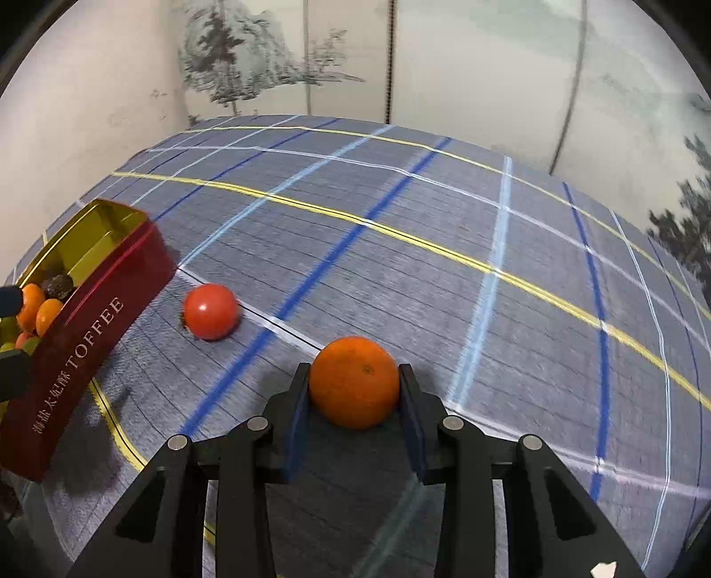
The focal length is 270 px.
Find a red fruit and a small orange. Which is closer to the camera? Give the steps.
Red fruit: at (211, 307), depth ≈ 12.5 cm
Small orange: at (354, 380), depth ≈ 9.7 cm
Comparison: 9.7 < 12.5
Closer: small orange
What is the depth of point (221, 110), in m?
1.12
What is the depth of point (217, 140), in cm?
39.4
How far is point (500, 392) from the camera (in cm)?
12.1
